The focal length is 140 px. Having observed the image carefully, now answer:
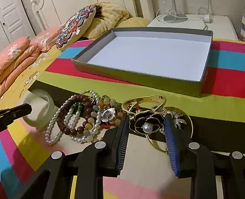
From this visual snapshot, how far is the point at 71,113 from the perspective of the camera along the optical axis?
0.829 feet

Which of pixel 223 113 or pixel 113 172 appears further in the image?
pixel 223 113

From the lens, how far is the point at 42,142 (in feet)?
0.76

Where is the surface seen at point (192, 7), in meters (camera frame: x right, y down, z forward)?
(0.446, -0.604, 0.726)

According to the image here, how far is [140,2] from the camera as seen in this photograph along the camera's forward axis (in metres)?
0.86

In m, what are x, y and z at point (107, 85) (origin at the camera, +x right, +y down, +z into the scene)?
(-0.029, -0.026, 0.275)

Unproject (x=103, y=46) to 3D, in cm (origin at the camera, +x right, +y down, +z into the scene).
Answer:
(-5.8, -15.0, 39.4)

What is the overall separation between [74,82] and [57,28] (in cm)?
127.5

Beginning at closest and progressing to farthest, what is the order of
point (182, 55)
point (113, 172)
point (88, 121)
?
point (113, 172) → point (88, 121) → point (182, 55)

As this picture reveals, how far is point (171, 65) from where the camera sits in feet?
0.84

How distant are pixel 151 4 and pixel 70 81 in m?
0.85

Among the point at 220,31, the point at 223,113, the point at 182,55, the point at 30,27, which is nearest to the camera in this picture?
the point at 223,113

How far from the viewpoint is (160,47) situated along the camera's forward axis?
308 mm

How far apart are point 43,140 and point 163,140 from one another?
210mm

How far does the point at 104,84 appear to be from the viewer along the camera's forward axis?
28.0cm

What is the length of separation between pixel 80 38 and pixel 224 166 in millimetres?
955

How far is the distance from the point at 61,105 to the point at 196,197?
0.935 feet

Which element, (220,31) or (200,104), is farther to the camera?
(220,31)

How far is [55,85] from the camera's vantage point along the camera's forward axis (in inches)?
13.42

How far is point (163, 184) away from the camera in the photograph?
5.31 inches

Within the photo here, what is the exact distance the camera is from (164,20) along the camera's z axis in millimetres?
752

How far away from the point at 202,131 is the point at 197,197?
13.7 centimetres

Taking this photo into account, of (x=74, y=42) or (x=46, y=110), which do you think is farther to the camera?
(x=74, y=42)
